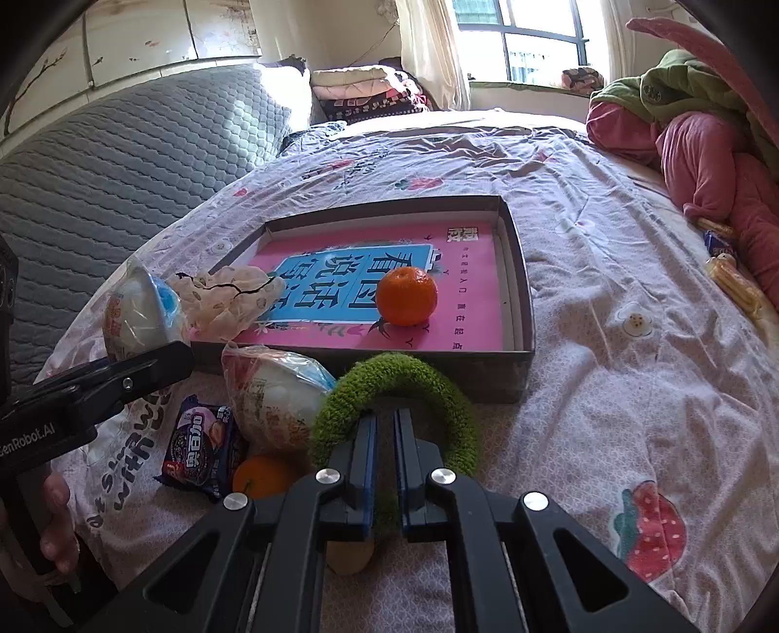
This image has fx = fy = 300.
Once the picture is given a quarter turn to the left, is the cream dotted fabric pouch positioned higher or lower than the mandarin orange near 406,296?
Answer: lower
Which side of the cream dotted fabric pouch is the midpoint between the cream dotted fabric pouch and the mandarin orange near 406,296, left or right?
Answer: right
